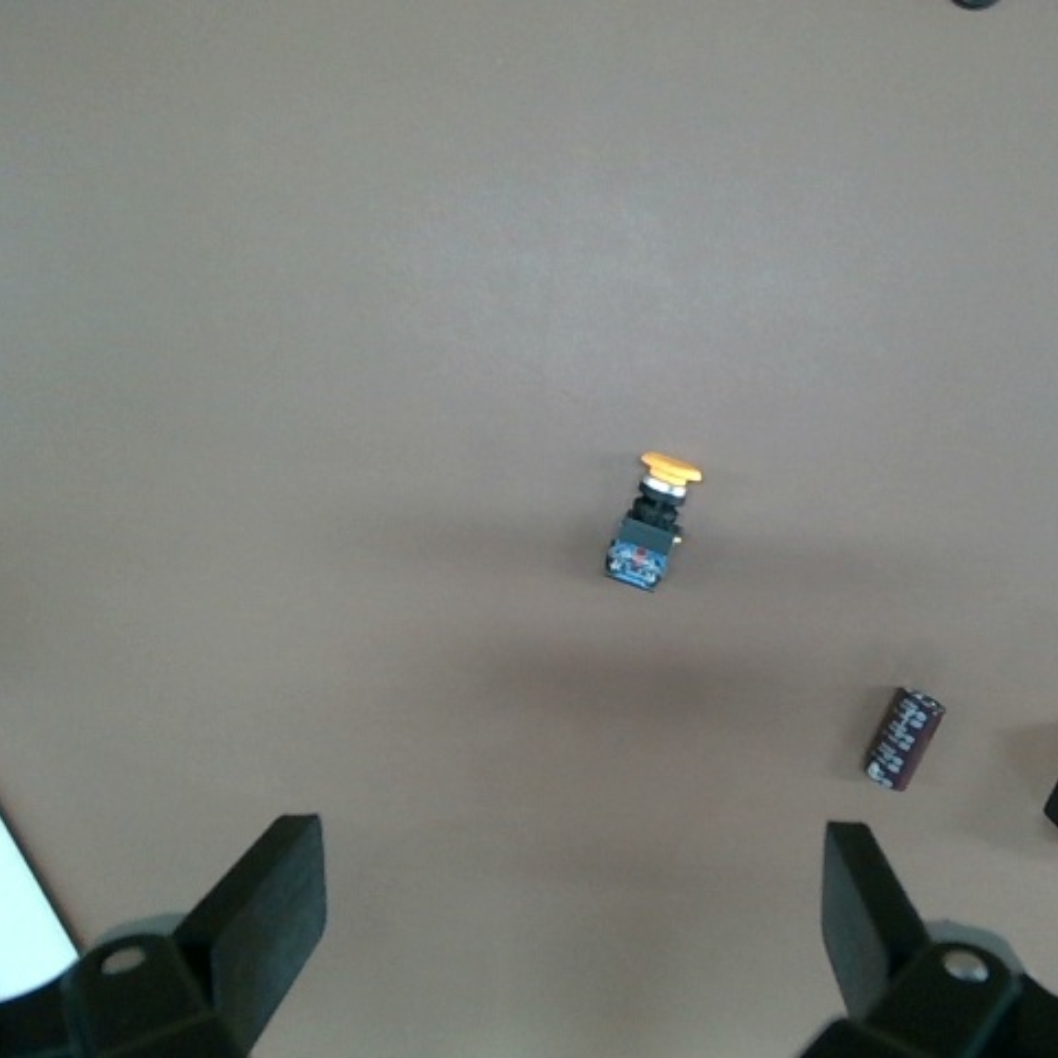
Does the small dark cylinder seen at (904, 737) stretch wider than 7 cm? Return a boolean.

false

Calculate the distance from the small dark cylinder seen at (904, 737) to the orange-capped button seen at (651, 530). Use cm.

roughly 21.1 cm

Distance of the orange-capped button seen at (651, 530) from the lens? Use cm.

roughly 52.0 cm

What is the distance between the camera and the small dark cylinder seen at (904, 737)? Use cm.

roughly 54.5 cm

